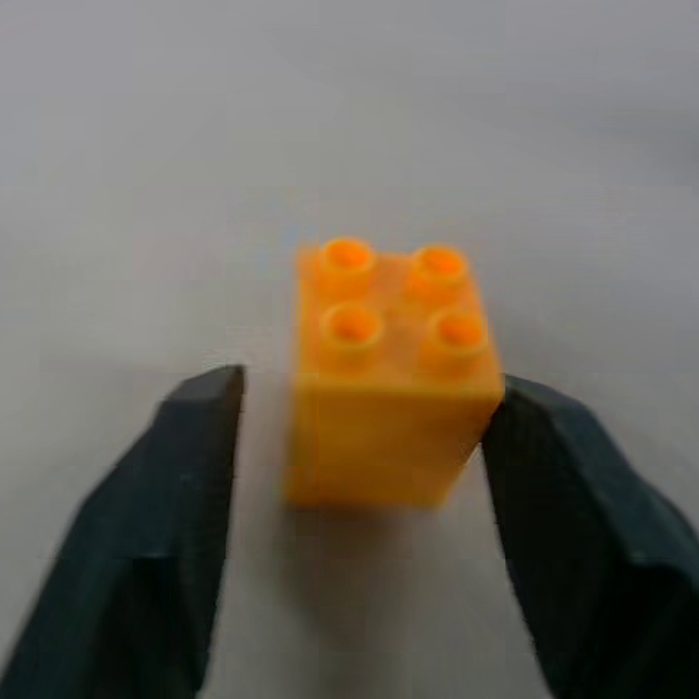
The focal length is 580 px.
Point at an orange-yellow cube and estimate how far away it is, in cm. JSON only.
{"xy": [398, 379], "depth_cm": 8.2}
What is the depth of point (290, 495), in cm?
9.9
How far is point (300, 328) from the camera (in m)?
0.089
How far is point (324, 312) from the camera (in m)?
0.091
